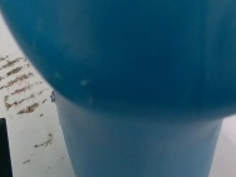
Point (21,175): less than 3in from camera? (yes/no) No
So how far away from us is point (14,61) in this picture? I'd say 24.1cm.
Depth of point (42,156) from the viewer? Approximately 18.2cm.
